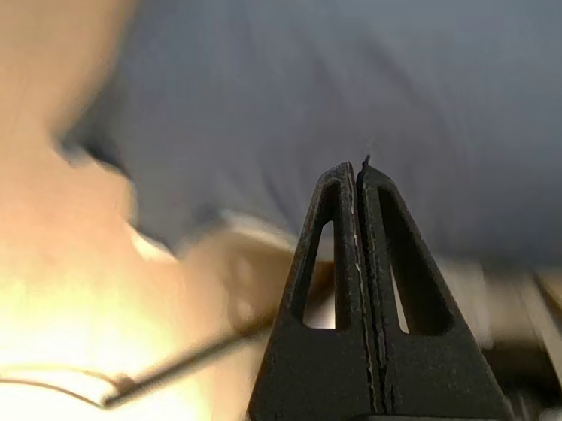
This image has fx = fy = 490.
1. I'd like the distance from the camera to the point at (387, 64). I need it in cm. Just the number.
34.2
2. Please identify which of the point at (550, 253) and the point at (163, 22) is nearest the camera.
point at (163, 22)
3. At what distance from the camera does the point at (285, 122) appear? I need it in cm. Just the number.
34.6
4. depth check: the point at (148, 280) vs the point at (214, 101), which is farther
point at (148, 280)
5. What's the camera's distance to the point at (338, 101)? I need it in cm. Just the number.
34.3
